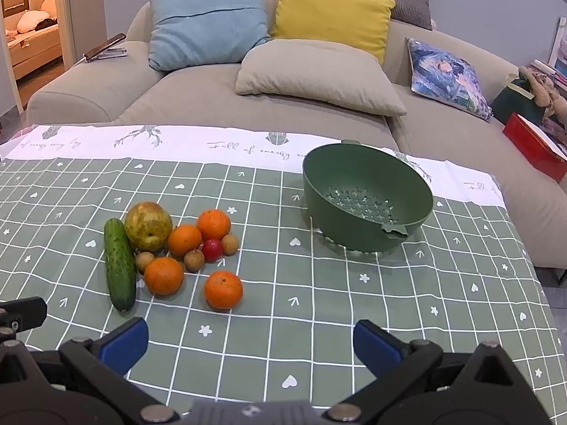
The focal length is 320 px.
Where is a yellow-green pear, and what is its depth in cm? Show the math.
Location: (148, 226)
Edges: (132, 244), (163, 208)
Size in the image = sqrt((163 - 132)**2 + (244 - 208)**2) = 48 px
Physical size ~ 6.0 cm
Distance from the camera = focal length * physical size / size in the image = 320 * 6.0 / 48 = 40.0 cm
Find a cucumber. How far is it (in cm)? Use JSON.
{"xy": [119, 264], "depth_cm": 35.2}
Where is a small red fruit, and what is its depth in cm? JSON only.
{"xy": [212, 249], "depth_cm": 39.5}
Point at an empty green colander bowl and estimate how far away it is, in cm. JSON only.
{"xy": [367, 202], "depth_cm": 51.0}
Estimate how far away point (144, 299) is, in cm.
36.2
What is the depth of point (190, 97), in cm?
77.2
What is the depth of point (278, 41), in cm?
88.3
